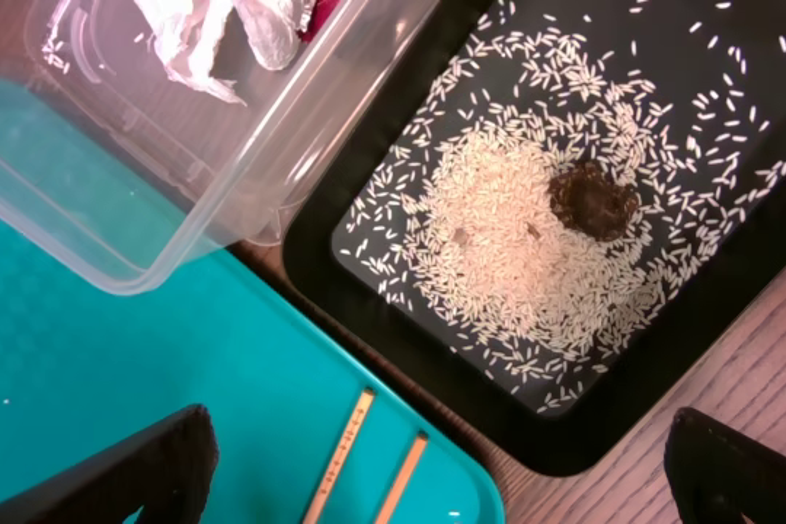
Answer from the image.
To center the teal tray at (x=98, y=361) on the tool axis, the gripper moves 9 inches left and 4 inches down.
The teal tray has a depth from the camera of 12 inches.
